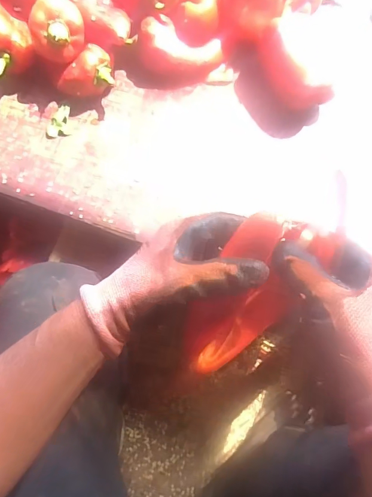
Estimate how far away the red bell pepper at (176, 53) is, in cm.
52.3
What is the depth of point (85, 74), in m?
0.481
